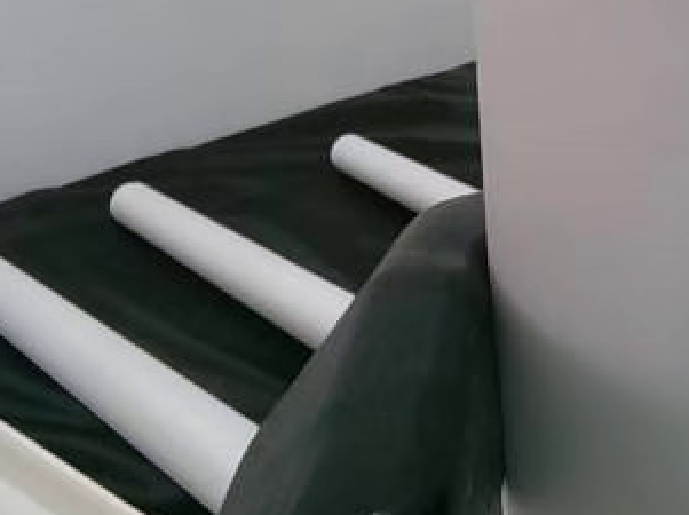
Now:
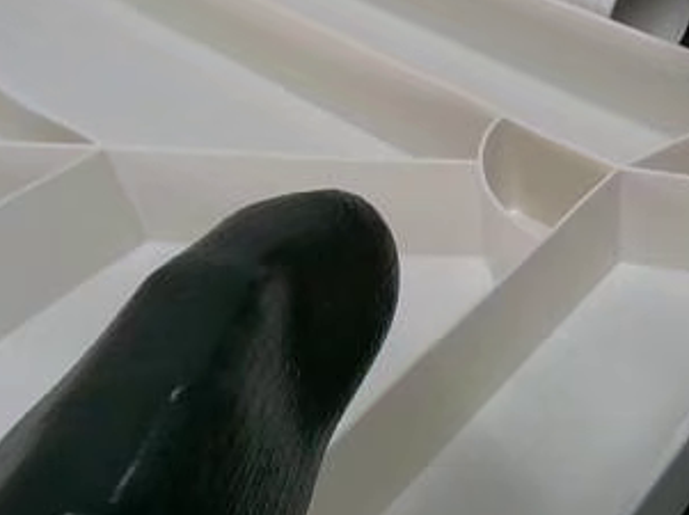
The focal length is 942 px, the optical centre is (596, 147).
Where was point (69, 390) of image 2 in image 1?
on the gripper
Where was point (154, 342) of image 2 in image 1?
on the gripper
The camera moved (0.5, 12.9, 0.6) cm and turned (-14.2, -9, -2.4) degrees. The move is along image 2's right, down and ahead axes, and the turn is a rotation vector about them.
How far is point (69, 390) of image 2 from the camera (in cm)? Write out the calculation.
Same point in image 1: it moves with the camera, so can't triangulate
Depth by eye ≈ 6.1 cm
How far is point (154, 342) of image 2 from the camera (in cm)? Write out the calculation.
Same point in image 1: it moves with the camera, so can't triangulate
Depth by eye ≈ 6.5 cm
